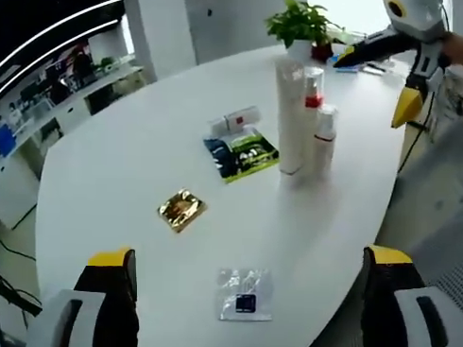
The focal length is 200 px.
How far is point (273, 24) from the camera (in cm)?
89.6
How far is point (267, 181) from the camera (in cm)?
32.7
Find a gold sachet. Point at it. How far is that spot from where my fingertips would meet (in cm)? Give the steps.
Where the fingertips would meet: at (239, 243), depth ~ 12.4 cm
Gold sachet: at (181, 209), depth ~ 30.0 cm
Ahead = object depth - fingertip depth = 30.0 - 12.4 = 17.6 cm
Right of the fingertips ~ -9.5 cm
Down from the fingertips ~ 1.8 cm
Total distance = sqrt(ahead**2 + right**2 + down**2) = sqrt(17.6**2 + (-9.5)**2 + 1.8**2) = 20.1 cm
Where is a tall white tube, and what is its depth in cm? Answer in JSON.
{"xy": [290, 117], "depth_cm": 22.6}
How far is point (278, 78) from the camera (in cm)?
19.3
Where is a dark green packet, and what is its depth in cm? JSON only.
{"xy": [243, 155], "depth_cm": 37.9}
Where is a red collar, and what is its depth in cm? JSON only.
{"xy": [311, 103], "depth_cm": 25.2}
